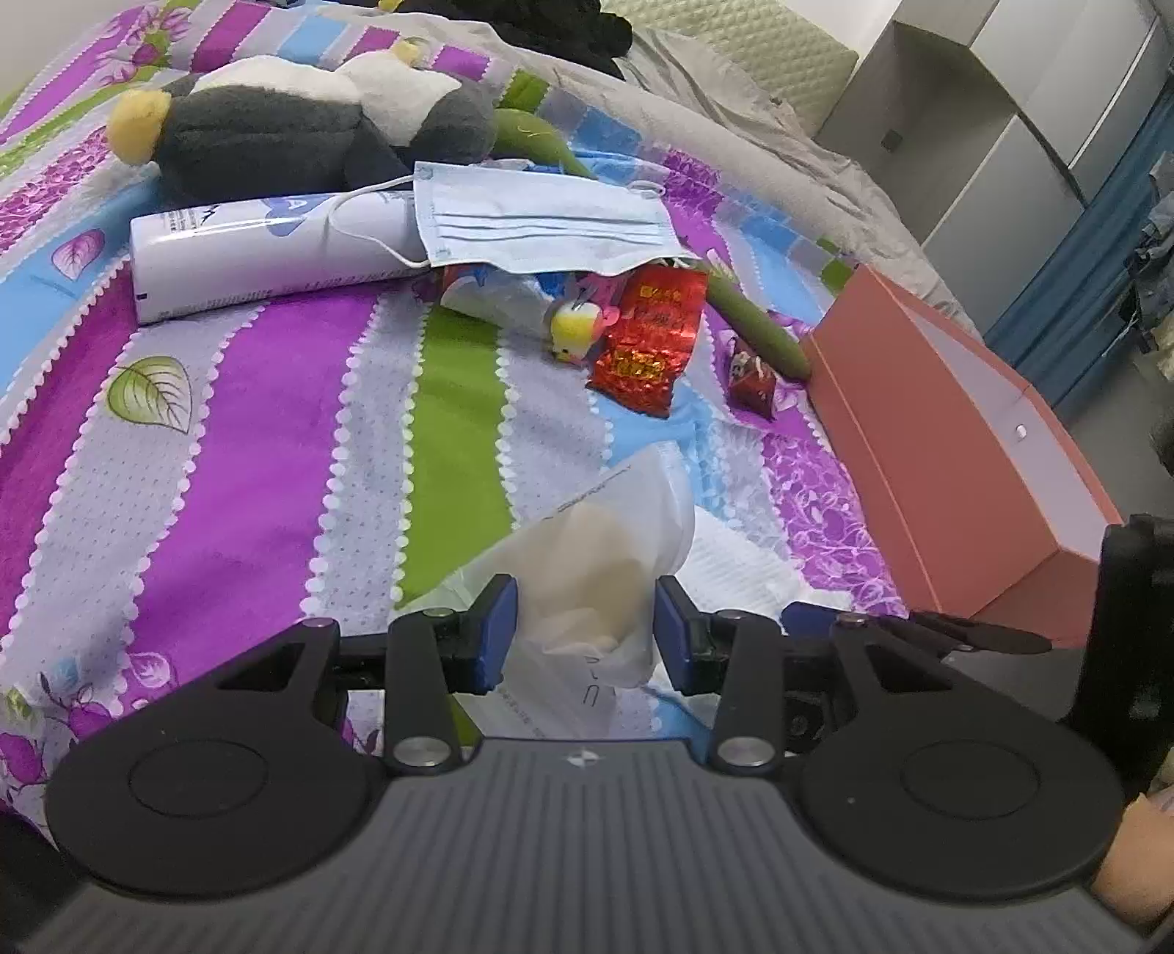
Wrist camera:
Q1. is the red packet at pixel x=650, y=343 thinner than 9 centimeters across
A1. Yes

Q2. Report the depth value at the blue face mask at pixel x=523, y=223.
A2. Close to 32.2 centimeters.

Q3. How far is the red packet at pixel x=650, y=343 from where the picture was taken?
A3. Roughly 33.8 centimeters.

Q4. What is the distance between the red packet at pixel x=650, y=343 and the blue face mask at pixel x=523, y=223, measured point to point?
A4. ~11.1 centimeters

